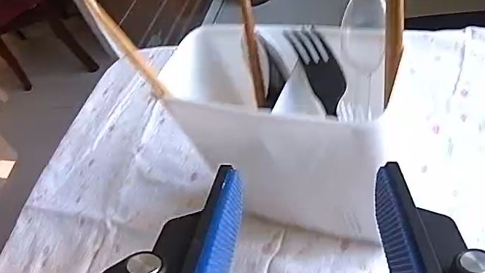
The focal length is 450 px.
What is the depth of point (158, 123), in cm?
47.4
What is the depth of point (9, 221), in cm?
140.7
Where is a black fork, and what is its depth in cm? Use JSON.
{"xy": [324, 74], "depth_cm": 27.1}
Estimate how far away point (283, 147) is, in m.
0.238
